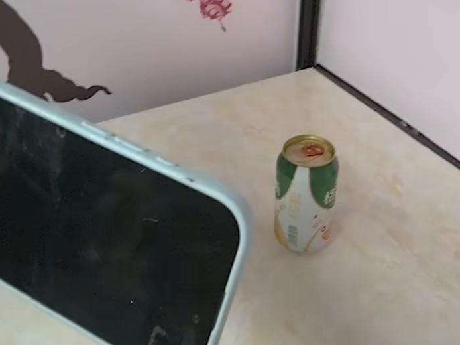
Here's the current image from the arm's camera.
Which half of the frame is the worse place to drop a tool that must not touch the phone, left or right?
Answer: left
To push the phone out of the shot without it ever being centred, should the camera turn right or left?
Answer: right
